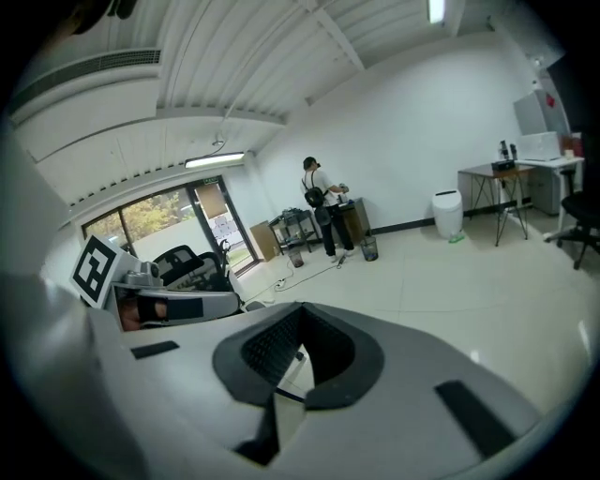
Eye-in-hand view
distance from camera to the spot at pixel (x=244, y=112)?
About 6.0 feet.
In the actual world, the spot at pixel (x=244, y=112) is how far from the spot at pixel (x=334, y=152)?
About 5.6 feet.
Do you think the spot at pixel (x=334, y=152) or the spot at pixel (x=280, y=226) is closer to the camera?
The spot at pixel (x=334, y=152).
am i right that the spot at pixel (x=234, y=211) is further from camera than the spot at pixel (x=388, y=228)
Yes.
